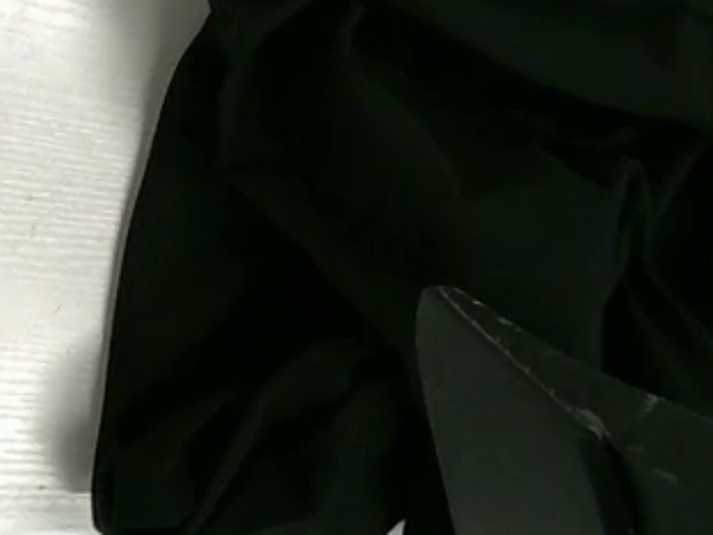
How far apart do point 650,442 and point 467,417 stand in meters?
0.043

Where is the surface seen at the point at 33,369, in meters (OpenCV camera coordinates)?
(-0.112, 0.035, 0.300)

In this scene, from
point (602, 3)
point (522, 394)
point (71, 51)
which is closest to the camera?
point (522, 394)

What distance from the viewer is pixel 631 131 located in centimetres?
36.5

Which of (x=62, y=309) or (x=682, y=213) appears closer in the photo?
(x=62, y=309)

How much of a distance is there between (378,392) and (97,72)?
0.149 meters

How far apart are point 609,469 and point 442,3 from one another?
0.233 meters

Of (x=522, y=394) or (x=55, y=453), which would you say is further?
(x=55, y=453)

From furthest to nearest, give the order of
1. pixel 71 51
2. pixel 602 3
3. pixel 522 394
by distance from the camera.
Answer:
pixel 602 3 > pixel 71 51 > pixel 522 394

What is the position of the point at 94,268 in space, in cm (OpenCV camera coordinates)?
(-9.2, 0.0, 30.4)

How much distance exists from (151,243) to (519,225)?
12.1 cm

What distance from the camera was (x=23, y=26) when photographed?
27.1 cm

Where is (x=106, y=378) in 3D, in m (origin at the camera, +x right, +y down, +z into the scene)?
(-0.090, 0.040, 0.317)

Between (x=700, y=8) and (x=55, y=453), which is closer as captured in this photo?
(x=55, y=453)

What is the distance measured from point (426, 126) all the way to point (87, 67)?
113 millimetres

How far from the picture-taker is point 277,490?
310 mm

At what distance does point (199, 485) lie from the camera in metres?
0.295

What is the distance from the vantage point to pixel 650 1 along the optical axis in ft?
1.175

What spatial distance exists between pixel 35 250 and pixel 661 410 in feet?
0.780

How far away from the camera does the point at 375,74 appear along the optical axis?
29.8 cm

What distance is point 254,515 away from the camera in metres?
0.304

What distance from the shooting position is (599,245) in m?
0.314

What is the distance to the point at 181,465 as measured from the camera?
0.973 ft
